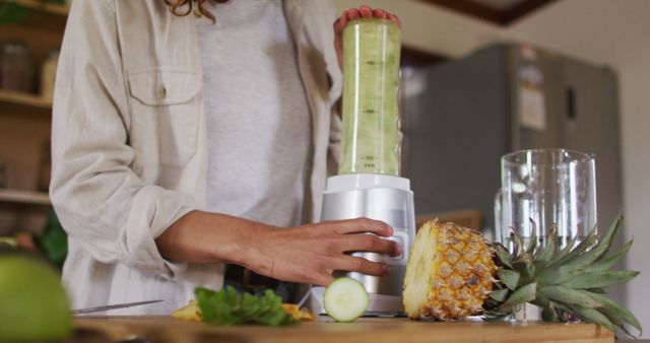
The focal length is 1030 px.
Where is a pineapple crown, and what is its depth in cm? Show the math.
Pixel: (563, 278)
Edges: (498, 276), (632, 278)
Size in pixels = √((632 − 498)² + (278 − 276)²) = 134 px
Physical size ≈ 15.9 cm
Depth = focal length × physical size / size in pixels = 1030 × 15.9 / 134 = 122.2 cm
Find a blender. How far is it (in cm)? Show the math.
Pixel: (373, 156)
Edges: (367, 18), (379, 315)
Size in pixels = √((379 − 367)² + (315 − 18)²) = 297 px
Physical size ≈ 38.8 cm
Depth = focal length × physical size / size in pixels = 1030 × 38.8 / 297 = 134.6 cm
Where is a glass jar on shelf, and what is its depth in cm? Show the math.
Pixel: (49, 74)
Edges: (45, 98), (53, 50)
Size in pixels = √((53 − 45)² + (98 − 50)²) = 49 px
Physical size ≈ 13.9 cm
Depth = focal length × physical size / size in pixels = 1030 × 13.9 / 49 = 292.2 cm
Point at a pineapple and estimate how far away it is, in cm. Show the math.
Pixel: (513, 277)
Edges: (407, 271), (633, 277)
Size in pixels = √((633 − 407)² + (277 − 271)²) = 226 px
Physical size ≈ 26.5 cm
Depth = focal length × physical size / size in pixels = 1030 × 26.5 / 226 = 120.8 cm
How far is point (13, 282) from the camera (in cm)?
81.8
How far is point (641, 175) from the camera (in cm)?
344.0
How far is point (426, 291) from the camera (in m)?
1.172
